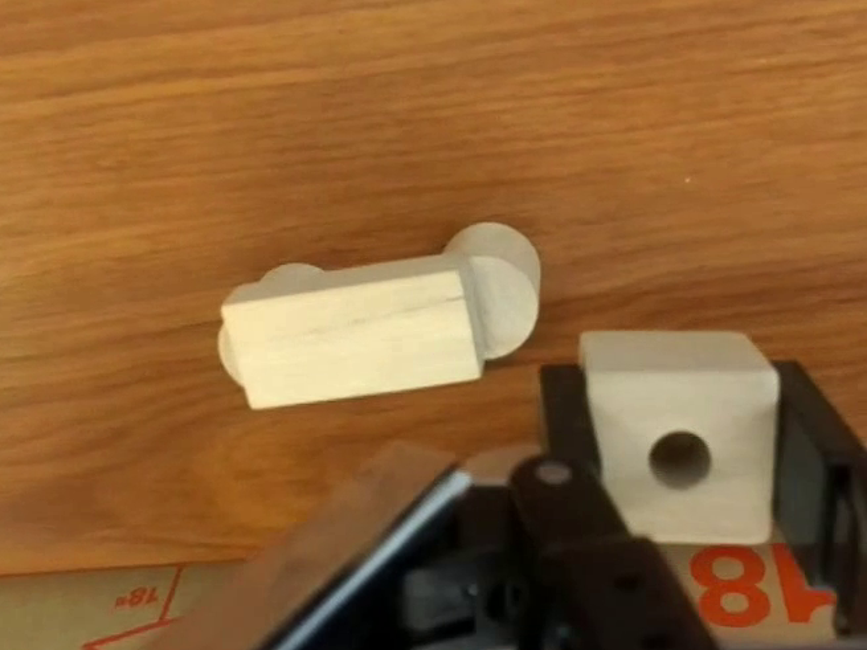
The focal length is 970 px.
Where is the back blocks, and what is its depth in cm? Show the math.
Pixel: (354, 339)
Edges: (371, 265), (398, 390)
Span in pixels = sqrt((398 - 371)**2 + (390 - 265)**2) = 128 px
Physical span ~ 3.1 cm
Depth = focal length * physical span / span in pixels = 970 * 3.1 / 128 = 23.5 cm
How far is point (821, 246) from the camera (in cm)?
26.5
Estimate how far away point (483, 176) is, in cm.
26.4
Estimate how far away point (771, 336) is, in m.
0.28
